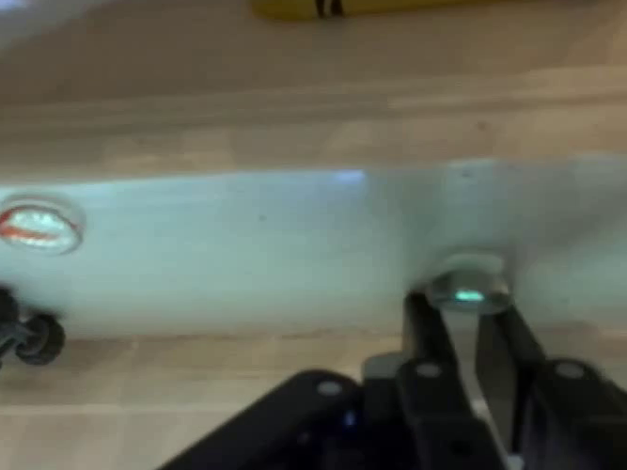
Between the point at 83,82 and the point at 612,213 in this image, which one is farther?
the point at 83,82

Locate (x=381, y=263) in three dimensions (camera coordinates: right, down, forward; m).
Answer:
(0.015, 0.006, 0.149)

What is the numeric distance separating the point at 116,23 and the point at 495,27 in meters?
0.098

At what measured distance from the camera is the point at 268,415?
0.362 ft

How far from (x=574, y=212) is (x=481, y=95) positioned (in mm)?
28

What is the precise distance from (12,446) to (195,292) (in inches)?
3.13

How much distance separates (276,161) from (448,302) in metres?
0.055

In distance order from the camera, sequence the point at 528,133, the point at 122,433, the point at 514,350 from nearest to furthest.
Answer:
the point at 528,133 → the point at 514,350 → the point at 122,433

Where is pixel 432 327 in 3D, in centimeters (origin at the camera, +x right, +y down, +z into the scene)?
(2.6, 2.0, 14.6)

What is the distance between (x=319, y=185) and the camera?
0.123 m

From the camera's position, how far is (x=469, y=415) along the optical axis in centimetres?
10.6

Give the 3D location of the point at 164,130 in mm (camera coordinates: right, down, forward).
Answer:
(-27, -19, 129)

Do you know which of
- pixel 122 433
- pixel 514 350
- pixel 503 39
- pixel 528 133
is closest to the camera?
pixel 528 133

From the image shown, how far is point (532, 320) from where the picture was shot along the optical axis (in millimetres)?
173

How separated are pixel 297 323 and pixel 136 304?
4.1 centimetres

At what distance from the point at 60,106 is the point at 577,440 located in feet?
0.386

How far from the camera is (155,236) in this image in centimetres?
14.2

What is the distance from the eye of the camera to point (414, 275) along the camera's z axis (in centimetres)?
15.3

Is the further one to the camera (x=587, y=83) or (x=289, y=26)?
(x=289, y=26)

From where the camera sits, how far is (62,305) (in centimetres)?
17.6

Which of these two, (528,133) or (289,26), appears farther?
(289,26)

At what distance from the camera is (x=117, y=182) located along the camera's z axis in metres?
0.126

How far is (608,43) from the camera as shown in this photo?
16.1 cm
